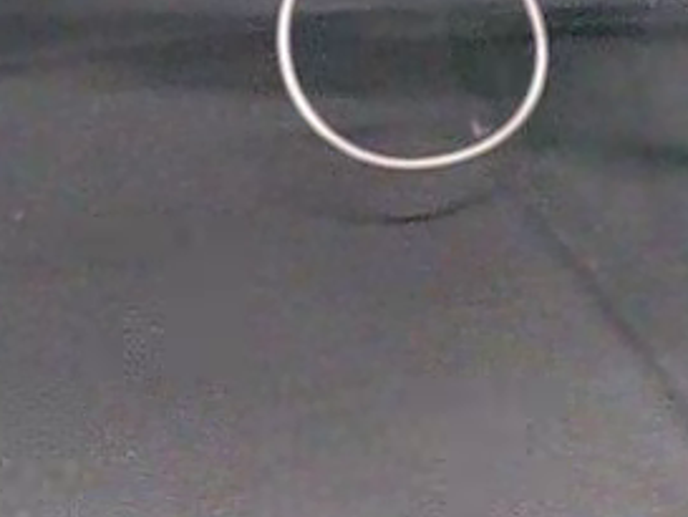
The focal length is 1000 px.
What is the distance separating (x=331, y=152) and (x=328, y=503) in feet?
0.486

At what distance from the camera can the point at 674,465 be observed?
10.08 inches

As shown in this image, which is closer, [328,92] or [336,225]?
[336,225]

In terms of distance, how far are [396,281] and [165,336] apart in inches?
2.84

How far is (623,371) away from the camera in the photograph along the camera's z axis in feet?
0.919

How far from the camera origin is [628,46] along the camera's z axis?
16.59 inches

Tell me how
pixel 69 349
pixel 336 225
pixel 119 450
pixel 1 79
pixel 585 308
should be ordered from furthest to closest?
pixel 1 79 → pixel 336 225 → pixel 585 308 → pixel 69 349 → pixel 119 450

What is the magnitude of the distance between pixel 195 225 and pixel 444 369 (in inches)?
3.72

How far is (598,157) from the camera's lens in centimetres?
35.9

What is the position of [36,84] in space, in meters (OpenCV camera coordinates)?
(-0.117, -0.066, 0.373)

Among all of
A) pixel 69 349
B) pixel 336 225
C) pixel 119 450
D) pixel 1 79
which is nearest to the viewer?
pixel 119 450

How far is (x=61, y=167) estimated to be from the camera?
13.19 inches

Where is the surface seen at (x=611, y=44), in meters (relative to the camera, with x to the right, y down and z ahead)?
(0.107, -0.086, 0.422)

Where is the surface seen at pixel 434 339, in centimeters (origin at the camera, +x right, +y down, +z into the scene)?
(2.5, 2.3, 28.4)

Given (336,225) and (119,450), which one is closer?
(119,450)

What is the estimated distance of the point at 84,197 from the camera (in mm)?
323

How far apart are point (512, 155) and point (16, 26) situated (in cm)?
20.8

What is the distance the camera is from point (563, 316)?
29.6 cm

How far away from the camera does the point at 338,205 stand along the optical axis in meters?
0.329

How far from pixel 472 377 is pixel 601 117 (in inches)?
5.77

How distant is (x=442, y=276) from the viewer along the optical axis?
1.000 feet

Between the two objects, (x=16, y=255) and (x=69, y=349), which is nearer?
(x=69, y=349)

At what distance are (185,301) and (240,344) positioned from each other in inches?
0.95
